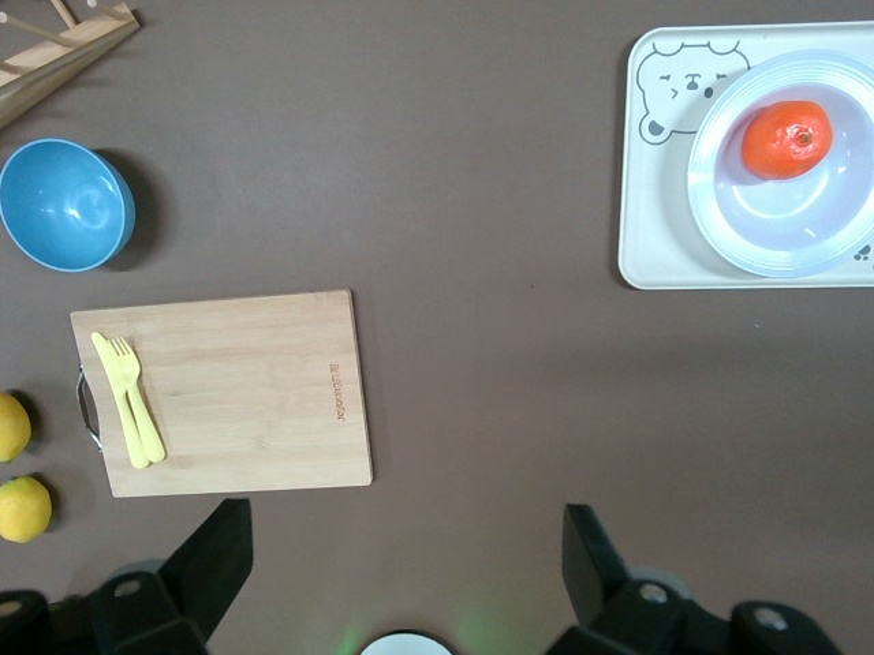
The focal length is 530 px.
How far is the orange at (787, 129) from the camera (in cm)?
49.6
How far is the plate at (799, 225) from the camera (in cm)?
54.2
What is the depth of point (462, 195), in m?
0.579
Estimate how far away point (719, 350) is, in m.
0.604
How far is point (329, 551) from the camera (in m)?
0.678
